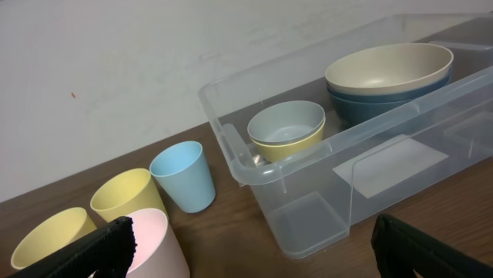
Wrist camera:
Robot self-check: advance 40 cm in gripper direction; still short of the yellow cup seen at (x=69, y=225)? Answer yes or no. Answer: No
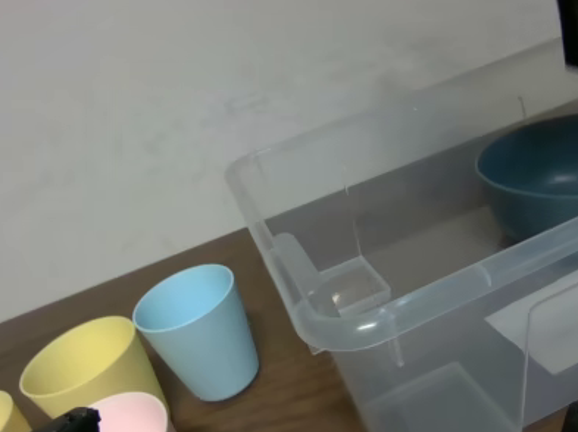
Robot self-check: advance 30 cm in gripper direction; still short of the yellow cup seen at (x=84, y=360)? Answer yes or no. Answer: No
